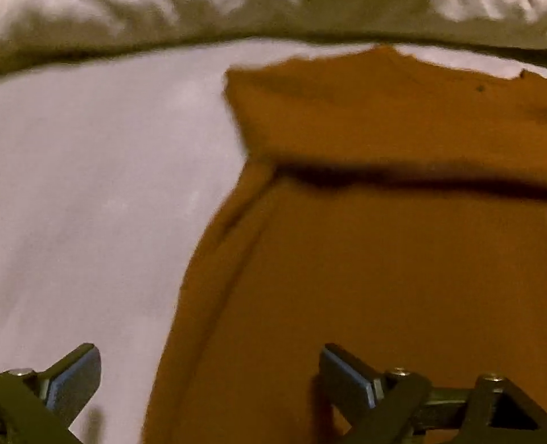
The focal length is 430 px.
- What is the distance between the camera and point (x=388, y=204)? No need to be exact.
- 25 centimetres
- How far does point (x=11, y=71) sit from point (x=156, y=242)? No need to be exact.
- 44 centimetres
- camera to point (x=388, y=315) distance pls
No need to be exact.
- 19 centimetres
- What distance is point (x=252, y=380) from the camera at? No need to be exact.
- 17 centimetres
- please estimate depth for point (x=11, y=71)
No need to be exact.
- 48 centimetres
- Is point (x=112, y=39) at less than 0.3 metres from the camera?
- no
